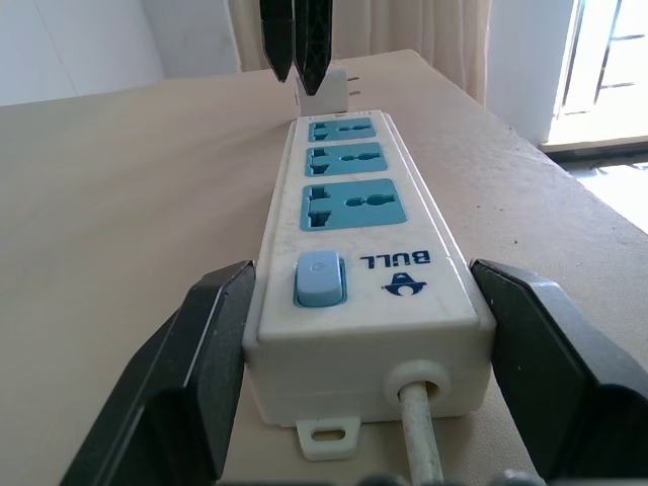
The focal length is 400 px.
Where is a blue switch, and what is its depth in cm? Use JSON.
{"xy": [320, 270], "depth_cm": 9.8}
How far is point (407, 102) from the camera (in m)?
0.33
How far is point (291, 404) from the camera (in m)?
0.10
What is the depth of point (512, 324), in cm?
8.0
